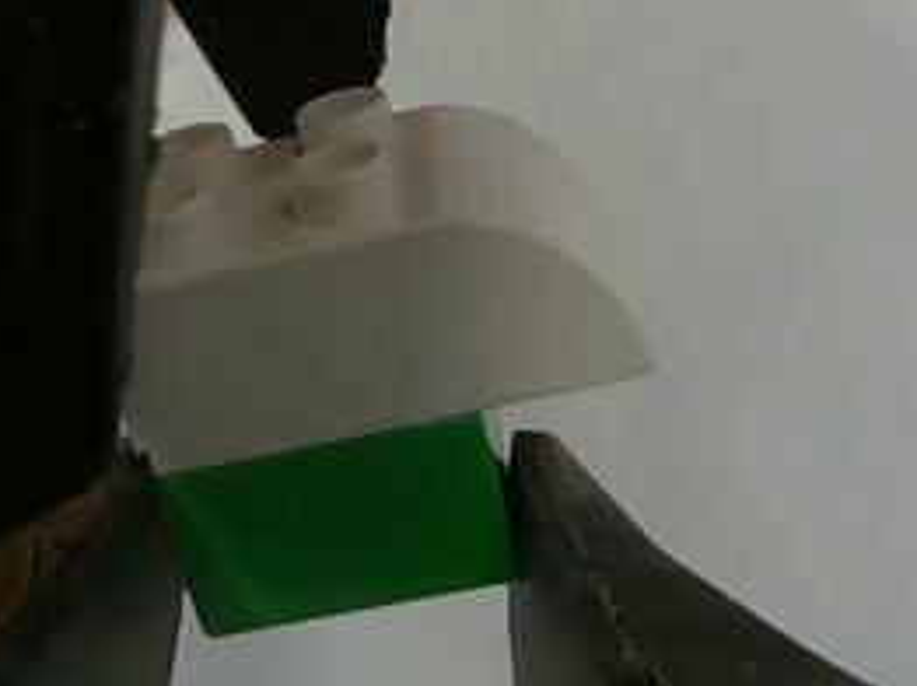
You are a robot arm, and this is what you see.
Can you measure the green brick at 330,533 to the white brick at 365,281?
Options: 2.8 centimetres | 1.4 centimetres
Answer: 2.8 centimetres
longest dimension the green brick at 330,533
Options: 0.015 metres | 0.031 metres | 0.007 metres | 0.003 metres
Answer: 0.031 metres
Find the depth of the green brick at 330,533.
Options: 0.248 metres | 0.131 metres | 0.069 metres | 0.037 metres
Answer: 0.131 metres
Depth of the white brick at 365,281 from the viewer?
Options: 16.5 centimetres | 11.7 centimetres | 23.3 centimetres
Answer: 11.7 centimetres
